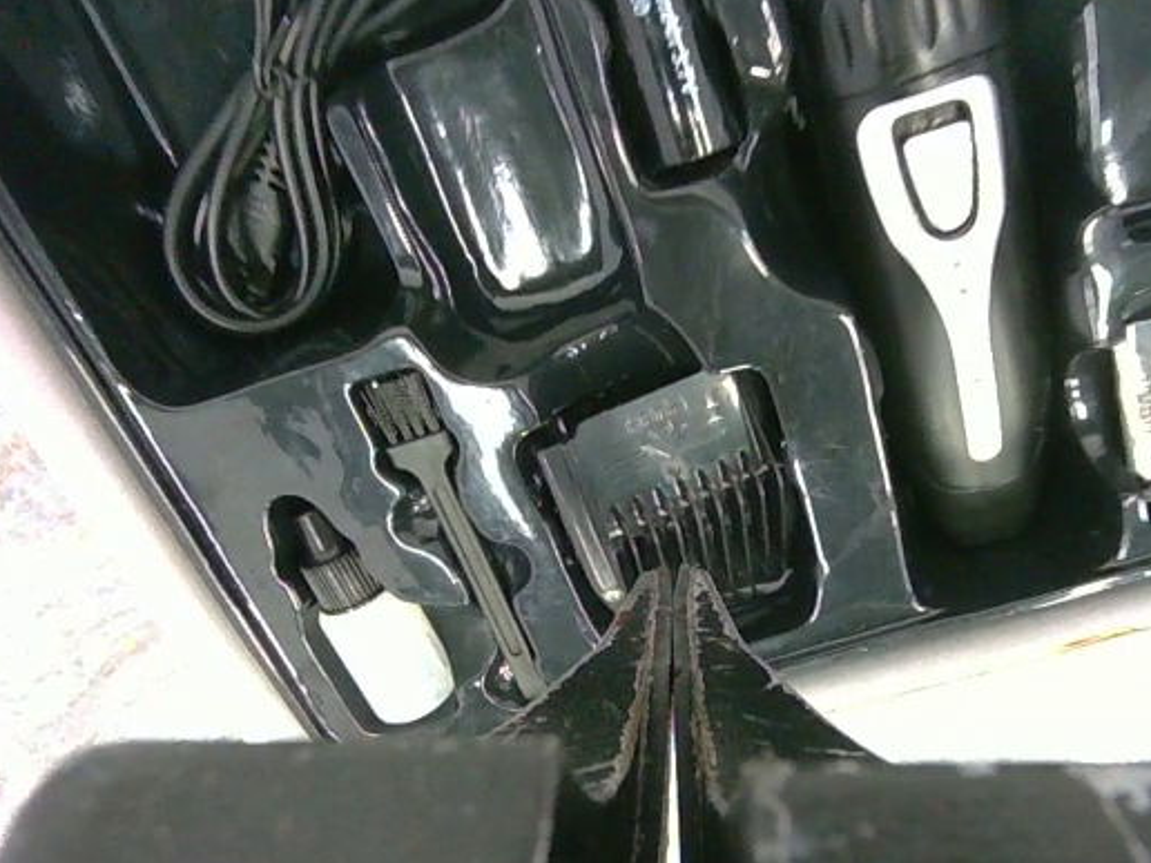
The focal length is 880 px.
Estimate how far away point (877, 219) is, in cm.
15.8
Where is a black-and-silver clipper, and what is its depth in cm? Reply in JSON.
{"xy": [902, 21], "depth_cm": 14.4}
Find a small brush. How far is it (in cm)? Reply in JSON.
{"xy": [400, 411], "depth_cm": 17.2}
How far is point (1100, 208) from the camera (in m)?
0.16
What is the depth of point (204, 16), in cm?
17.5
